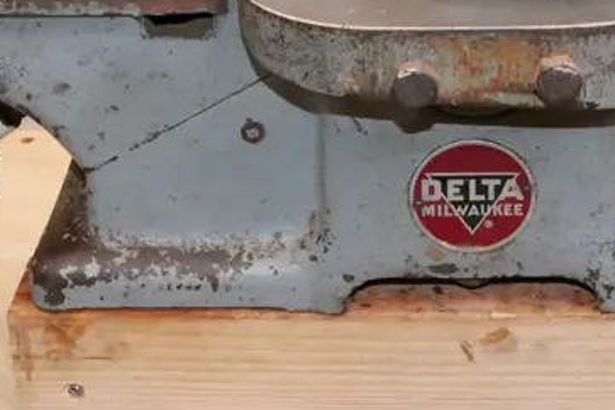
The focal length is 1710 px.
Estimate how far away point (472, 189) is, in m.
0.741
